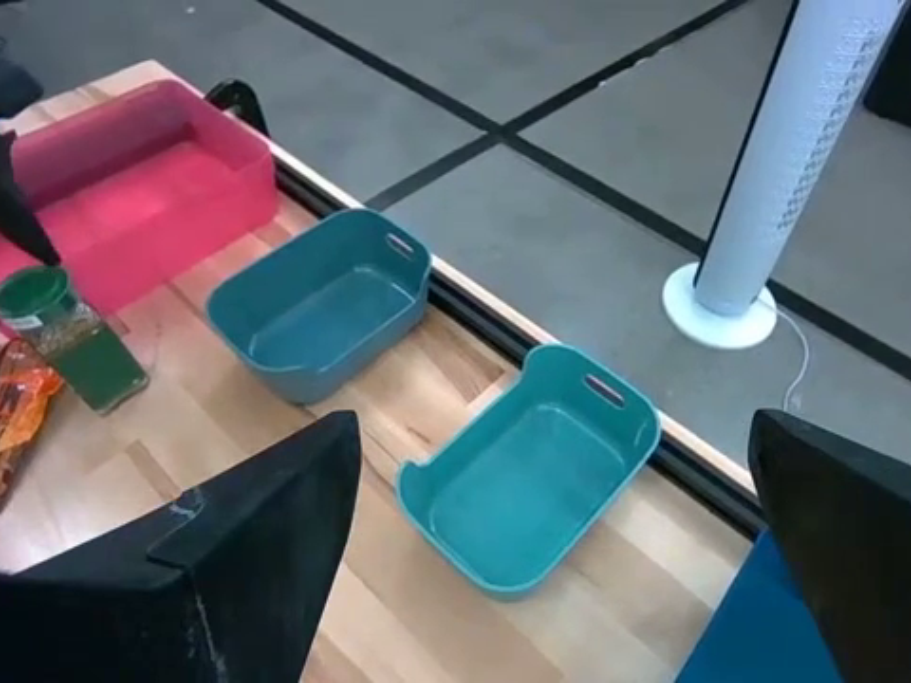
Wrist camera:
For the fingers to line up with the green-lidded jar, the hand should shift 296 millimetres to the left.
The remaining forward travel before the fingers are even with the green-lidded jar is 279 millimetres.
